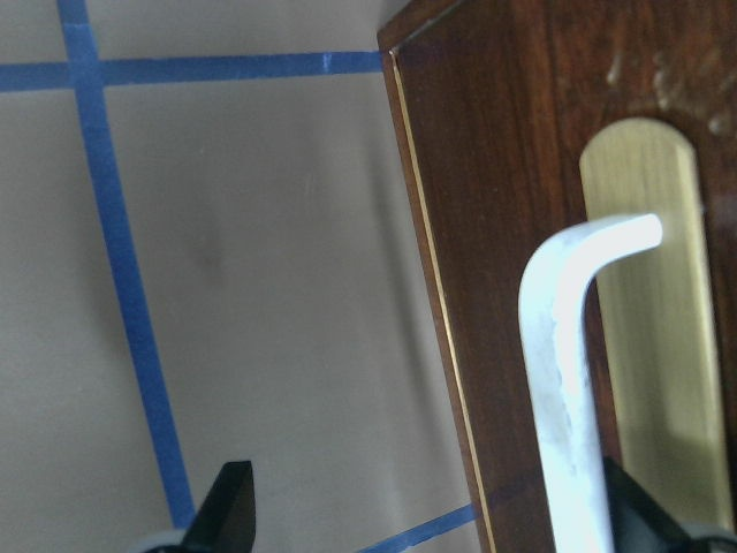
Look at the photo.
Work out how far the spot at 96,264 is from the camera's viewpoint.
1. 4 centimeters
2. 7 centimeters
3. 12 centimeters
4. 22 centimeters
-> 4
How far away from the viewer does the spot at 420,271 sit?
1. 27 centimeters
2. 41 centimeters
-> 1
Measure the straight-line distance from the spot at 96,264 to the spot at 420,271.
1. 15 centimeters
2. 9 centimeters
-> 1
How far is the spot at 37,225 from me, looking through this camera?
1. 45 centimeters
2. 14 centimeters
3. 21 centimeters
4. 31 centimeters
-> 3
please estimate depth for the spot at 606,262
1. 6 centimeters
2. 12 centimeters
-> 2
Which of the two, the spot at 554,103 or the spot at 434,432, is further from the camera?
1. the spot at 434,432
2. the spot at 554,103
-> 1
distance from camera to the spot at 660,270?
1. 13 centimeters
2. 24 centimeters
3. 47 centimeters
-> 1
